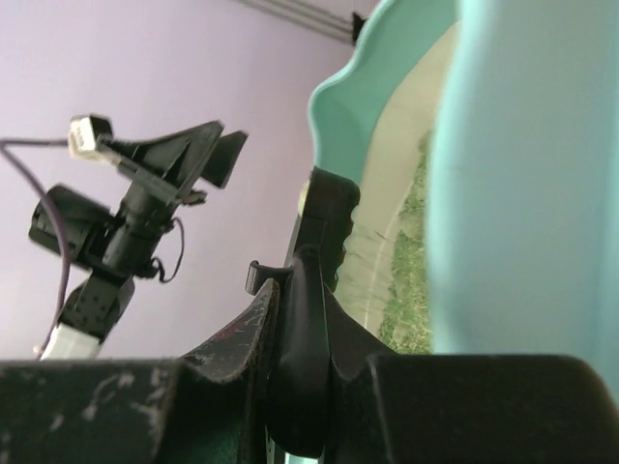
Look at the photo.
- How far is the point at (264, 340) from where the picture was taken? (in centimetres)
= 9
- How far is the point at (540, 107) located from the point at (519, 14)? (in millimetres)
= 43
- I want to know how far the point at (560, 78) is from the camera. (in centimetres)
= 15
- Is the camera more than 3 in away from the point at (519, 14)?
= yes
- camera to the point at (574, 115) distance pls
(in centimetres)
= 15
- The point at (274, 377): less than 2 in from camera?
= no
